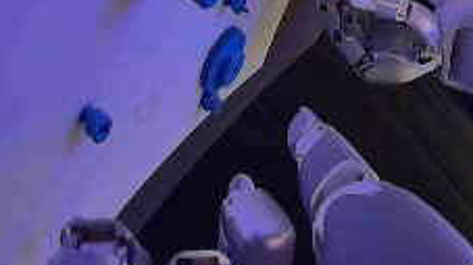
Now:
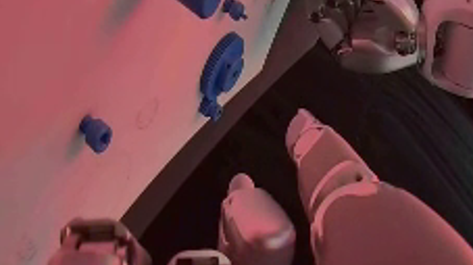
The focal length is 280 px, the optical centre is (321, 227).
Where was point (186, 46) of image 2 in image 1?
[187, 39]
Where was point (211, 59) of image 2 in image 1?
[212, 53]
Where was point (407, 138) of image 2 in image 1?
[407, 137]
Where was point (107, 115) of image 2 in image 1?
[107, 105]
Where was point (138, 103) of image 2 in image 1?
[138, 94]
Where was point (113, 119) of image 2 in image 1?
[113, 110]
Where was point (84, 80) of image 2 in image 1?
[84, 69]
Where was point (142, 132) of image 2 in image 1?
[142, 124]
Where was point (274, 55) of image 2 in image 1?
[274, 50]
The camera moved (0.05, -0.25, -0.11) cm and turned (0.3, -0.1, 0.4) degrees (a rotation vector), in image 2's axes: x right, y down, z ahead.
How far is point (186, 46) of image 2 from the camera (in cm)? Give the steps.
Same point in image 1: (187, 39)
Lens distortion: too large to triangulate
Depth by eye ≈ 18.1 cm
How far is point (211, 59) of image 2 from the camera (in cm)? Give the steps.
Same point in image 1: (212, 53)
Lens distortion: too large to triangulate
Depth by eye ≈ 23.2 cm
